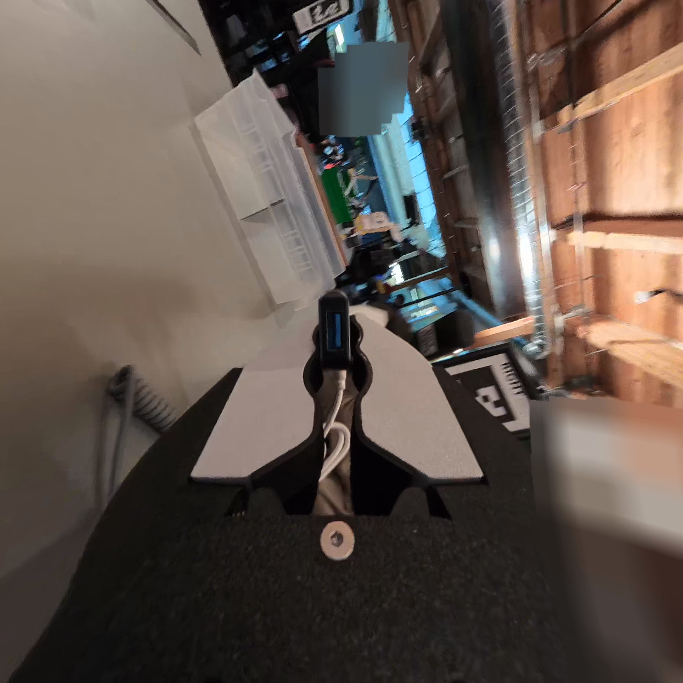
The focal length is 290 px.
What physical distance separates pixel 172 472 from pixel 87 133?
0.273 metres

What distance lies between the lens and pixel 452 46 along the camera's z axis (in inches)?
130.34

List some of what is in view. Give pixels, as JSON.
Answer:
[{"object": "white cable", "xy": [330, 423]}]

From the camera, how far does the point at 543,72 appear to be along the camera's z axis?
314.0cm

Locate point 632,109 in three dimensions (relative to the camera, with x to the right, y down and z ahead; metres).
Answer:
(2.638, -2.106, 2.596)

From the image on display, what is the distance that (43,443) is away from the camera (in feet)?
0.430

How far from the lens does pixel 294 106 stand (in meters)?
1.758

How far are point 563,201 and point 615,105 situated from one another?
0.994 metres

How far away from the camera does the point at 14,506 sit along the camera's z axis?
4.59 inches

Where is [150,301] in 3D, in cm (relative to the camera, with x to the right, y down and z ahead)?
(-14.4, -3.0, 21.6)

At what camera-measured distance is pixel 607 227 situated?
2.992 meters

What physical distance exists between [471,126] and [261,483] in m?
4.661

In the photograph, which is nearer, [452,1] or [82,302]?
[82,302]

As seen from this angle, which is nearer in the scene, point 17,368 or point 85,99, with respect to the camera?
point 17,368

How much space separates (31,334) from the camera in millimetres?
140

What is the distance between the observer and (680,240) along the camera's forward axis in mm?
2200

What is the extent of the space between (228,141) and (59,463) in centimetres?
40.6

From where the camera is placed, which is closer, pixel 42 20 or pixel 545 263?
pixel 42 20
